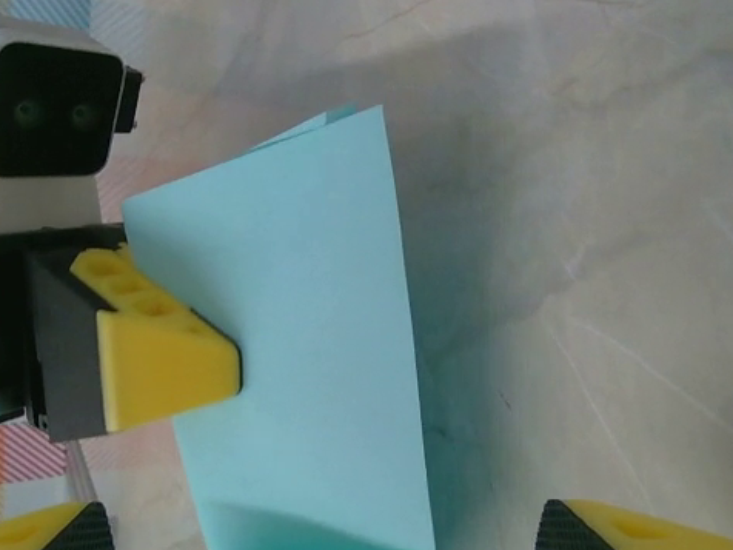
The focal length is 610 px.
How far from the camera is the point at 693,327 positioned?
0.104 meters

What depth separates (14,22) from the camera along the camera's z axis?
0.573 feet

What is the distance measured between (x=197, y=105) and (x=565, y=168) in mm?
244

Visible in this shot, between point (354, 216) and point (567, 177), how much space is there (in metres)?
0.044

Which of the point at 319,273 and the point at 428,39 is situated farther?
the point at 428,39

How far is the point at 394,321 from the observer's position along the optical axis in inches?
5.17

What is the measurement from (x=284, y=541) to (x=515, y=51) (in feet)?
0.440

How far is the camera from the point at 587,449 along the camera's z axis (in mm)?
119

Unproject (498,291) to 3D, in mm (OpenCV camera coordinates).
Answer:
(29, 4, 140)

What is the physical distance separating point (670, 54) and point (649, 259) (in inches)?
1.37

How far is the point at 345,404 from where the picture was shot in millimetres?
141

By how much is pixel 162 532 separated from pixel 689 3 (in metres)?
0.382

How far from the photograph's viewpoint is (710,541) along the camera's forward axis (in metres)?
0.076

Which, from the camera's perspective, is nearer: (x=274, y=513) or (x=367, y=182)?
(x=367, y=182)

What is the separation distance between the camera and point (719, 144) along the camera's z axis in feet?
0.333

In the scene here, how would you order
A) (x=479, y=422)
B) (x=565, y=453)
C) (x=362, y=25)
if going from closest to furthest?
(x=565, y=453) → (x=479, y=422) → (x=362, y=25)

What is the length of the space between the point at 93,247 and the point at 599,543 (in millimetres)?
170

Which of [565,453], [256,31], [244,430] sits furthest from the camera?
[256,31]

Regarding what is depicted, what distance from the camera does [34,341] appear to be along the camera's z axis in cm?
18.0

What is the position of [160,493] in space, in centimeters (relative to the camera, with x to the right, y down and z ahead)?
(-13.2, 14.1, 37.3)

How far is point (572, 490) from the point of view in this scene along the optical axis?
12.2 centimetres

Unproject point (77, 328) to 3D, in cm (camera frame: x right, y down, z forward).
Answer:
(-7.9, 1.5, 15.8)

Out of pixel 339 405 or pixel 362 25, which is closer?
pixel 339 405
